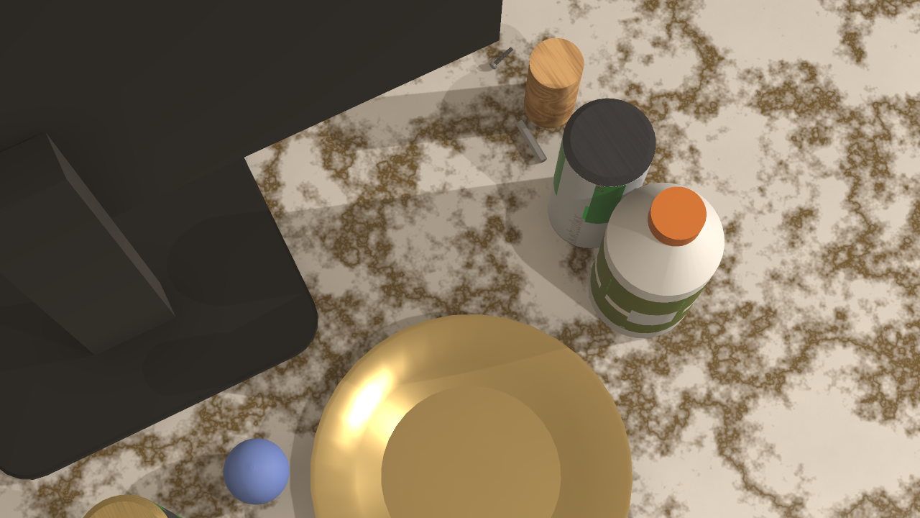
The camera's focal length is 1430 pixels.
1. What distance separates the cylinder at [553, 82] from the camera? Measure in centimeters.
about 88.8 centimeters
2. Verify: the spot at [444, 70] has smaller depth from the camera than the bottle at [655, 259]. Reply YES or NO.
NO
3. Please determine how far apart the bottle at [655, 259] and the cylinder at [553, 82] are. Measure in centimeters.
about 15.3 centimeters
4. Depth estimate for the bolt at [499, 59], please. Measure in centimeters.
about 96.2 centimeters
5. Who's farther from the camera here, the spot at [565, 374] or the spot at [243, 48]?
the spot at [565, 374]
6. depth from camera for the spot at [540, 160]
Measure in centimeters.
about 94.2 centimeters
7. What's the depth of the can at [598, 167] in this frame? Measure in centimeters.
about 80.4 centimeters
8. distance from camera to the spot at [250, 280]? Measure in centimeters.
about 91.3 centimeters
